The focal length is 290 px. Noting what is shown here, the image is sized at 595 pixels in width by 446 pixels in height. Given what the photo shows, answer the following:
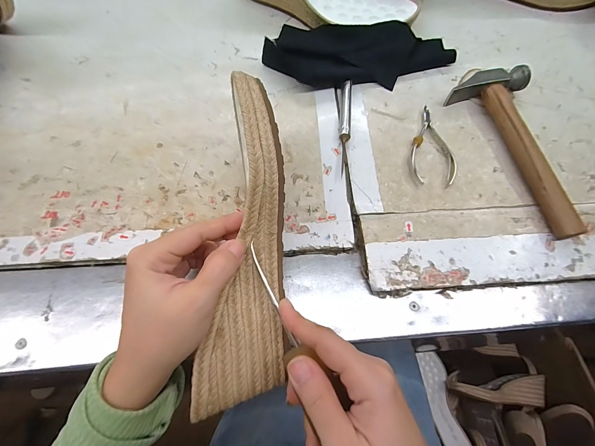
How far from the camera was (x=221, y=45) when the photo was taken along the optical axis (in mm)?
372

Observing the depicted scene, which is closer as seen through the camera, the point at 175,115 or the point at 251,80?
the point at 251,80

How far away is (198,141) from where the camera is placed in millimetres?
315

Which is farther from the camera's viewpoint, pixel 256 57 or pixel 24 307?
pixel 256 57

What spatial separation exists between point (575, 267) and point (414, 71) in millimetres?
271

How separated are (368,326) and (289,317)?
100 millimetres

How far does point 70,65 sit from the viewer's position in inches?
13.92

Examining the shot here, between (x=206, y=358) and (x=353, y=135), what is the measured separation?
26.0cm

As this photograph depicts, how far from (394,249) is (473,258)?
74 millimetres

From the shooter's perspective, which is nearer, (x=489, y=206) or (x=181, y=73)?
(x=489, y=206)

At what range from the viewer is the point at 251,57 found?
1.199 feet

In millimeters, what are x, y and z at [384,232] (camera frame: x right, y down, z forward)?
(84, 10, 280)

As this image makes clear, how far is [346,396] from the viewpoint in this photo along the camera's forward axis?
176 millimetres

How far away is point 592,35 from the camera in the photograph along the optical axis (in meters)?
0.387

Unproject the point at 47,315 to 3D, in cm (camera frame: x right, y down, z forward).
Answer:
(-22.9, 8.5, 26.4)

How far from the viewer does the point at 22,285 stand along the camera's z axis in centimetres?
27.2

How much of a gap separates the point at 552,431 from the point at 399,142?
922 millimetres

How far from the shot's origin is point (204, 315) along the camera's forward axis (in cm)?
18.7

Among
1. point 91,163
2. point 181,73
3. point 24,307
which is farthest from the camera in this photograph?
point 181,73

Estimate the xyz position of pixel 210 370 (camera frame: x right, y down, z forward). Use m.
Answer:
(-0.060, 0.102, 0.200)

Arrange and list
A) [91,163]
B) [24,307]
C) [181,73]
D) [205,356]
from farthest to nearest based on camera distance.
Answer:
1. [181,73]
2. [91,163]
3. [24,307]
4. [205,356]

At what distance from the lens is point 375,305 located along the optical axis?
0.270m

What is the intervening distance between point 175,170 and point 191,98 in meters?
0.099
